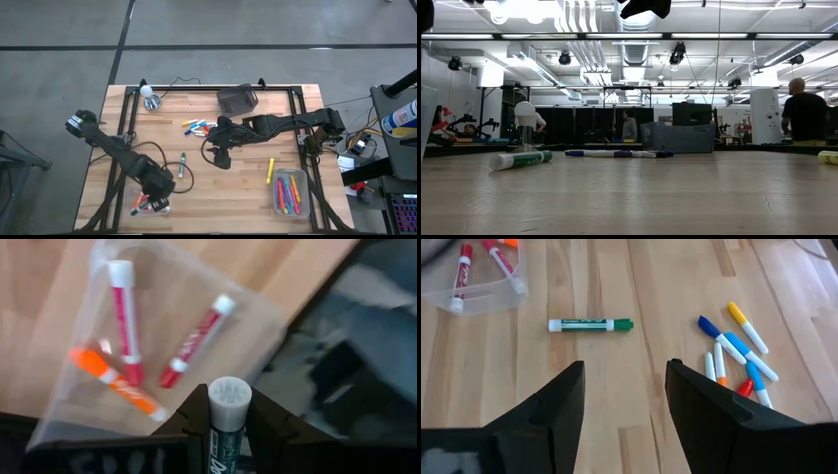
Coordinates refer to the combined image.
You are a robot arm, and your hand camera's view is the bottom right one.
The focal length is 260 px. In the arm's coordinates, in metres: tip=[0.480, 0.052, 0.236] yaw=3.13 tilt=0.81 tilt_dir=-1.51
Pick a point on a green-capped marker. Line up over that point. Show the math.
Green-capped marker: pixel (590, 325)
Going straight down, the gripper lands at: (626, 426)
Offset right in the image ≈ -0.048 m
Offset up in the image ≈ 0.133 m
Image right, in the arm's axes = (cos(yaw), sin(yaw)) = (cos(3.13), sin(3.13)) = (-1.000, 0.012)
Image up, in the arm's axes = (-sin(yaw), cos(yaw)) = (-0.012, -1.000)
Move = offset right · image right + offset up · image up = -0.048 · (-1.000, 0.012) + 0.133 · (-0.012, -1.000) = (0.046, -0.134) m
New position = tip + move = (0.480, 0.052) + (0.046, -0.134) = (0.526, -0.082) m
Distance to move = √(0.046² + (-0.134)²) = 0.142 m
Lined up before moving (within 0.02 m)? 0.142 ≥ 0.02, so no
